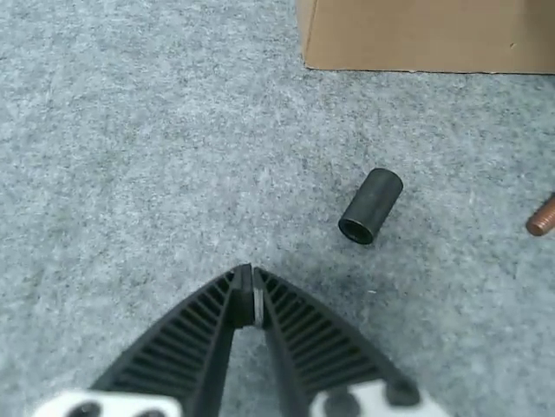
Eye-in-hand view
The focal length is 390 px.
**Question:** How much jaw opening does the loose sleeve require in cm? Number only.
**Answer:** 1.7

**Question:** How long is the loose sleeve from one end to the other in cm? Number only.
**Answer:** 3.8

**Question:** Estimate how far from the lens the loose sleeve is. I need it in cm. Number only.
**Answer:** 17.8

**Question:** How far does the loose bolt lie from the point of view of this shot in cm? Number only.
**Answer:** 19.3

